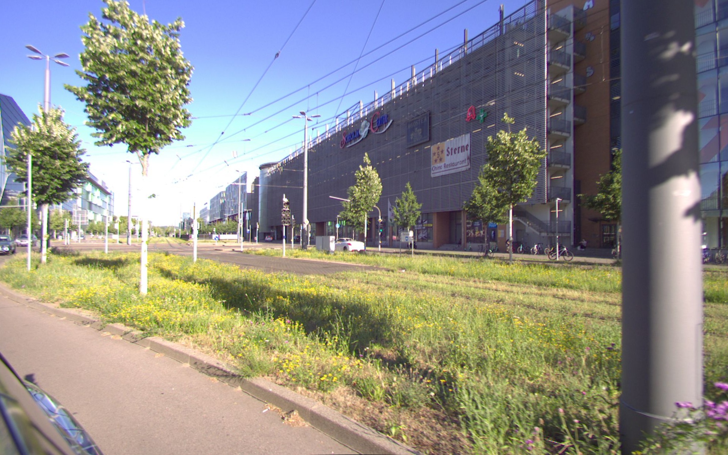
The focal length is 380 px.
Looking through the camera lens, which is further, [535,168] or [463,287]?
[535,168]

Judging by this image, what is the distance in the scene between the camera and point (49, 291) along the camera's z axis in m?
9.13

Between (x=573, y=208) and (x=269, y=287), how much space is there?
33.7 meters

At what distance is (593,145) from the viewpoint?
36.3 meters

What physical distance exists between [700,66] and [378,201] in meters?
24.2

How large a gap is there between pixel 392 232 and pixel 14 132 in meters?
47.2

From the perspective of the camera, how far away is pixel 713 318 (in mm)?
7334

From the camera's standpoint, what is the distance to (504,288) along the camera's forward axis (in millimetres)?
11565

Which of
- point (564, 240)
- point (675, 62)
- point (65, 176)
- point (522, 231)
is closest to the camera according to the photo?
point (675, 62)

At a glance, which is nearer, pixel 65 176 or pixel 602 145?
pixel 65 176

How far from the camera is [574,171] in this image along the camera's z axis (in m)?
37.9

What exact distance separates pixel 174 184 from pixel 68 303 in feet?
79.0

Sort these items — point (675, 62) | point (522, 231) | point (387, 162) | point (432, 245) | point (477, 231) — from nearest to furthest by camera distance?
point (675, 62) < point (522, 231) < point (477, 231) < point (432, 245) < point (387, 162)

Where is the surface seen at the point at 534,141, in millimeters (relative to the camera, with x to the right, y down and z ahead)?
(7805, -3645, 16798)

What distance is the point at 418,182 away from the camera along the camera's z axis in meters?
51.7

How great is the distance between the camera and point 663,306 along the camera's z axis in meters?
8.80

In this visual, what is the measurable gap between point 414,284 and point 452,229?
127ft

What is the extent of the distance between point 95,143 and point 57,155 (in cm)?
1001

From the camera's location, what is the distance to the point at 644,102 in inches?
83.9

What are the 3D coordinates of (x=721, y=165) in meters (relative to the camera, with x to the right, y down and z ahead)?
(24.50, -3.96, 25.50)

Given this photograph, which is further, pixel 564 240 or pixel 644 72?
pixel 564 240

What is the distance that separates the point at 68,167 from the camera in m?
15.5

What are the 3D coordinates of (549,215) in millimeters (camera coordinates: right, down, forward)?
(18348, -990, 36258)
